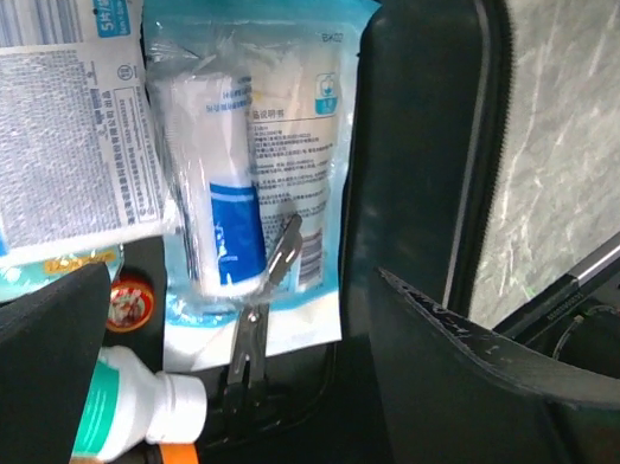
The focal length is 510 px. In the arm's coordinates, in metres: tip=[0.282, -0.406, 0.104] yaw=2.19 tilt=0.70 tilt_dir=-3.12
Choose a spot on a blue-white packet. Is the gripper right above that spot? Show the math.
Blue-white packet: pixel (274, 25)
Spot straight below the gripper: (192, 232)
Offset right in the image ≈ 0.043 m
Offset up in the image ≈ 0.071 m
Image right, in the arm's axes = (cos(yaw), sin(yaw)) = (cos(2.19), sin(2.19)) = (-0.580, 0.814)
Image up, in the arm's axes = (-sin(yaw), cos(yaw)) = (-0.814, -0.580)
Move = offset right × image right + offset up × image up = 0.043 × (-0.580, 0.814) + 0.071 × (-0.814, -0.580) = (-0.083, -0.006) m
Target = tip + move = (0.282, -0.406) + (-0.083, -0.006) = (0.199, -0.412) m
Length of the move = √((-0.083)² + (-0.006)²) = 0.083 m
Lined up (within 0.02 m)? 0.083 ≥ 0.02, so no
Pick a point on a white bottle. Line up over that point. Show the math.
White bottle: pixel (141, 406)
Spot straight below the gripper: (192, 232)
Offset right in the image ≈ -0.020 m
Offset up in the image ≈ -0.075 m
Image right, in the arm's axes = (cos(yaw), sin(yaw)) = (cos(2.19), sin(2.19)) = (-0.580, 0.814)
Image up, in the arm's axes = (-sin(yaw), cos(yaw)) = (-0.814, -0.580)
Move = offset right × image right + offset up × image up = -0.020 × (-0.580, 0.814) + (-0.075) × (-0.814, -0.580) = (0.073, 0.027) m
Target = tip + move = (0.282, -0.406) + (0.073, 0.027) = (0.355, -0.379) m
Length of the move = √(0.073² + 0.027²) = 0.078 m
Lined up before the move (within 0.02 m)? 0.078 ≥ 0.02, so no
